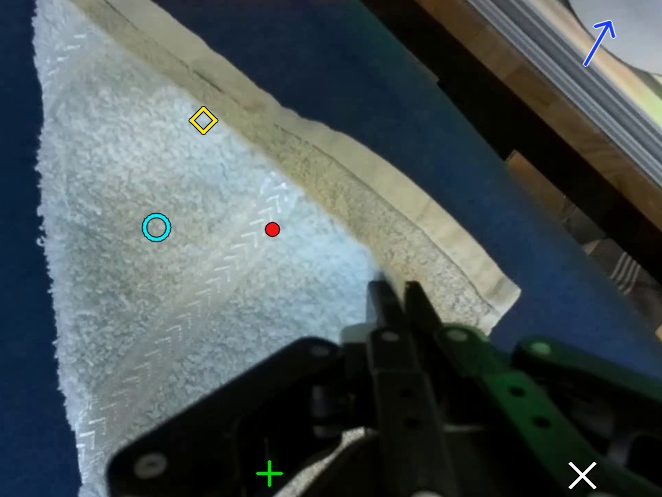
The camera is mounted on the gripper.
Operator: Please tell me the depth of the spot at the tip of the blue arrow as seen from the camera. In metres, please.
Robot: around 0.318 m
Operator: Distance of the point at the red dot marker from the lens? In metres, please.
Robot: around 0.193 m
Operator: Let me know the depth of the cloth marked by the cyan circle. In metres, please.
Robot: around 0.190 m
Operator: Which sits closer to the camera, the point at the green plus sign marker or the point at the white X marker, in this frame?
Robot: the point at the white X marker
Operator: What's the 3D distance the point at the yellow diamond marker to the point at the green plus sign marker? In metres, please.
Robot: around 0.133 m
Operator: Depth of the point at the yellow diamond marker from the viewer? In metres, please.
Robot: around 0.190 m
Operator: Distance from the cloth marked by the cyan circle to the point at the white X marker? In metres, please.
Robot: around 0.159 m
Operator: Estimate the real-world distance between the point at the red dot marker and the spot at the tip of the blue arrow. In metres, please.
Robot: around 0.263 m
